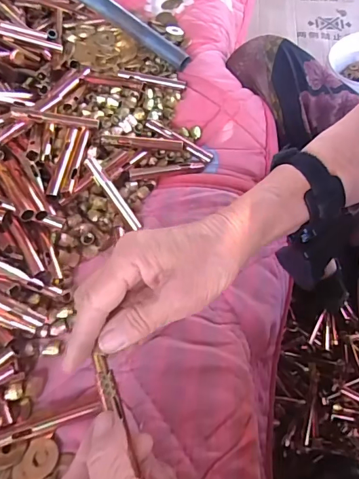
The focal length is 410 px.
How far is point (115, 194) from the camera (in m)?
0.395
